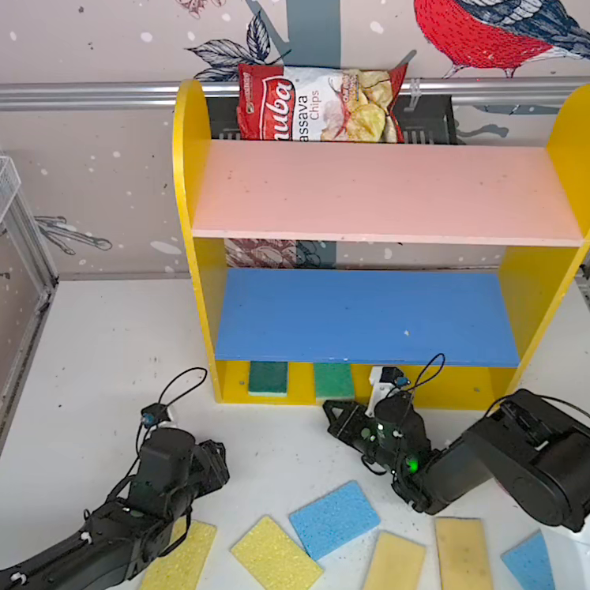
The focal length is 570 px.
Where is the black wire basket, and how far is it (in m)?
(420, 118), 0.928 m
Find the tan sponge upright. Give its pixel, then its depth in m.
(463, 566), 0.837 m
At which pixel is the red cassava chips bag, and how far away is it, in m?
(279, 103), 0.875 m
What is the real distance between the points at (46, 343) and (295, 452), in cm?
54.9
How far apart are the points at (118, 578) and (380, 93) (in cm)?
74.1
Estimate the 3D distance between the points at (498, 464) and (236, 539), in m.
0.458
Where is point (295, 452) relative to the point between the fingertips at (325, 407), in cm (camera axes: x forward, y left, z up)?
-3.4, 5.1, -7.1
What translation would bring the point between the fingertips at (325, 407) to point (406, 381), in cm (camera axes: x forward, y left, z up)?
-7.7, -12.7, 5.3
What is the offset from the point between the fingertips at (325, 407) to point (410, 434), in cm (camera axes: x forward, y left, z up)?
-21.2, -10.5, -0.6
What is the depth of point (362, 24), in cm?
89.8
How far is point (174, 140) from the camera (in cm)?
65.7
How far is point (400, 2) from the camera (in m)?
0.874
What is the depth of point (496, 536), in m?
0.867
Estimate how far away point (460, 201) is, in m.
0.760
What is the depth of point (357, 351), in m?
0.915
